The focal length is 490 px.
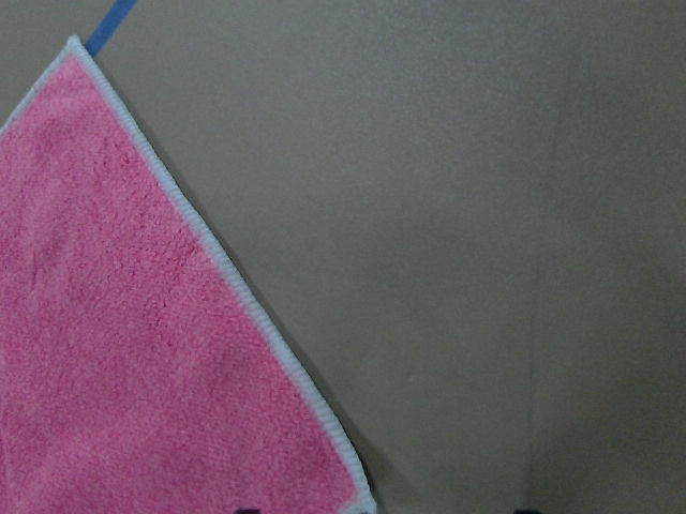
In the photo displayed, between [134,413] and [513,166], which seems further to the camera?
[134,413]

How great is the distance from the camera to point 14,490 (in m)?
0.225

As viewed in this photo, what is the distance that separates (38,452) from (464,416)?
0.623 feet

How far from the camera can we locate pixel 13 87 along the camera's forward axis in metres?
0.248

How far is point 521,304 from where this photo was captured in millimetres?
154

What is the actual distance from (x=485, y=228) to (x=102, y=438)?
173mm

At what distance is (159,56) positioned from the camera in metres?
0.214

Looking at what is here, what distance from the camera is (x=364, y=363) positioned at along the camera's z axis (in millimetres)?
171

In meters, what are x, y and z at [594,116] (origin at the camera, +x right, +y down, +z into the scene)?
(0.077, -0.042, 0.151)

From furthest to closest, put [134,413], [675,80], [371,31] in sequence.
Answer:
[134,413], [371,31], [675,80]

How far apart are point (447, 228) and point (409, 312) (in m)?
0.031

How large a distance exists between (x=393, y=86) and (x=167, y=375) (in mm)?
140

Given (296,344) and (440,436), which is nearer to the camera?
(440,436)

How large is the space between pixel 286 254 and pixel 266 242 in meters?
0.010

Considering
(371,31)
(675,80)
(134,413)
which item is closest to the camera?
(675,80)

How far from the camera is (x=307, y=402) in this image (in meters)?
0.173

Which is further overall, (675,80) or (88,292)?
(88,292)

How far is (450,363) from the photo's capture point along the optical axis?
0.527ft

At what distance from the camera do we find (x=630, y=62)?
0.148 meters

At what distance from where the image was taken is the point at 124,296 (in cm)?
20.7

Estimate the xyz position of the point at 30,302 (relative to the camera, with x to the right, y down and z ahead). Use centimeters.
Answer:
(-14.5, 2.2, 22.9)

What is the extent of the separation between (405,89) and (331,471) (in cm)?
13.4

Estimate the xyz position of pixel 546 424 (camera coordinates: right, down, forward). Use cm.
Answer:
(6.1, 5.1, 14.9)
